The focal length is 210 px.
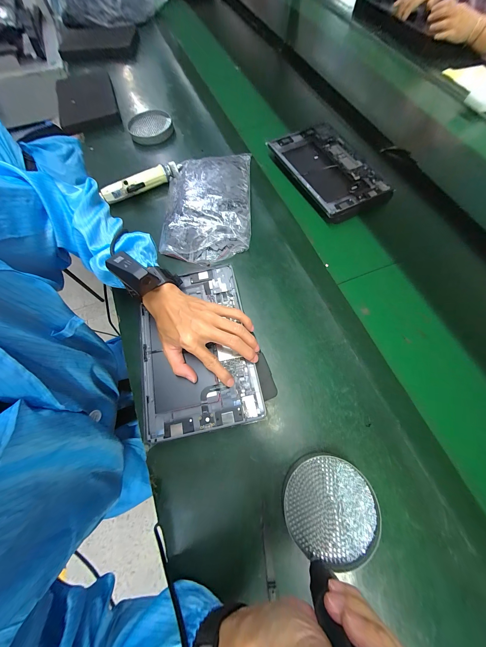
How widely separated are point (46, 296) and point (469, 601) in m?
0.594

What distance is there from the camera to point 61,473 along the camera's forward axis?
0.231 meters

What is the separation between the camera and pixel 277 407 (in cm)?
31.0

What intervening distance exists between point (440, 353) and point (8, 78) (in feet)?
5.012

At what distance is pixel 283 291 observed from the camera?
1.219 feet

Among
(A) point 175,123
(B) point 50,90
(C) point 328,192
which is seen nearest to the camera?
(C) point 328,192

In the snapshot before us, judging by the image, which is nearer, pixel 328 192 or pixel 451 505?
pixel 451 505

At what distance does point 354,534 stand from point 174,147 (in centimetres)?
81.6

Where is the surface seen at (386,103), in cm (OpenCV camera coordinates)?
(43.0, -66.2, 61.7)

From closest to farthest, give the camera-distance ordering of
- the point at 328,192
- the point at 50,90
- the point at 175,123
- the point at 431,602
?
the point at 431,602, the point at 328,192, the point at 175,123, the point at 50,90

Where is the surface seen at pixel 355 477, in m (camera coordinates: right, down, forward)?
(0.146, 0.200, 0.267)

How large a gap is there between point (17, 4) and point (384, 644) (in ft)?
5.331

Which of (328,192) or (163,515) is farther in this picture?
(328,192)

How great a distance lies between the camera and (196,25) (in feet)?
2.405

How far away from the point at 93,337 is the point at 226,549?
349mm

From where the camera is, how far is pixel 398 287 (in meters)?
0.380

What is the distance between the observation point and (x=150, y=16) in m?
0.688

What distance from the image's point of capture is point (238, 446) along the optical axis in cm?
29.4

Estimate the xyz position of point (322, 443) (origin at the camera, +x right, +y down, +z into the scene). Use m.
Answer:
(0.113, 0.170, 0.291)

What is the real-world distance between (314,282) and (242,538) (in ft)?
1.282

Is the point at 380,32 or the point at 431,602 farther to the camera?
the point at 380,32

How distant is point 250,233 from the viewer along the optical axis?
0.412 meters

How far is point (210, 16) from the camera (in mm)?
777
